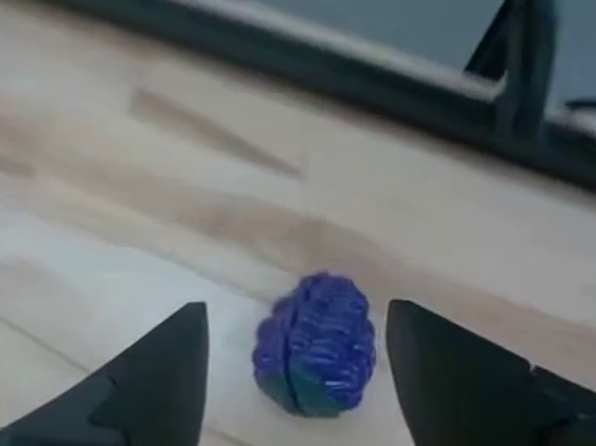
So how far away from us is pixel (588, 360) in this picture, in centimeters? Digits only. 24.4
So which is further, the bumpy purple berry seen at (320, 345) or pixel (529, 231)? pixel (529, 231)
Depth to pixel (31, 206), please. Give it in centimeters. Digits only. 25.4
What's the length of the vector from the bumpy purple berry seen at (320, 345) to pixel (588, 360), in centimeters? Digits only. 13.2
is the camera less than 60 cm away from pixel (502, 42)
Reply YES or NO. YES
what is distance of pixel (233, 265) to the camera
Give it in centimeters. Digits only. 24.9
